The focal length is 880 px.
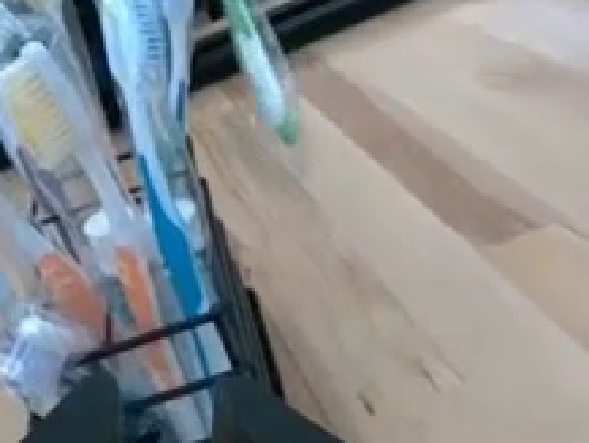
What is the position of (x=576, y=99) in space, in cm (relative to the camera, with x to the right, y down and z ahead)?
(15.1, -6.7, 54.6)

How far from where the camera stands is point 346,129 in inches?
23.54

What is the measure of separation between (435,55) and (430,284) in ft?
0.92

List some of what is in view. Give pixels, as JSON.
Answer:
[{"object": "caddy", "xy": [123, 351]}]

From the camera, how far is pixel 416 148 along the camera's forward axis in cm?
54.8

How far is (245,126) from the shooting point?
0.66m

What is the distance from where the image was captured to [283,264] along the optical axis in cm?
47.5

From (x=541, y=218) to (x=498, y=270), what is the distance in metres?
0.04

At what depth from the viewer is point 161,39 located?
28.3 cm

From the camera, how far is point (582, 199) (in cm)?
45.5

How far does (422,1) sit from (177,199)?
1.799ft

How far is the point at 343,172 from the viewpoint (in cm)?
54.6

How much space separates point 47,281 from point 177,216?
4.9 centimetres

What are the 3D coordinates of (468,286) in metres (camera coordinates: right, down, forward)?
(0.073, 0.029, 0.418)

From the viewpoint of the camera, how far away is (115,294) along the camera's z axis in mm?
243
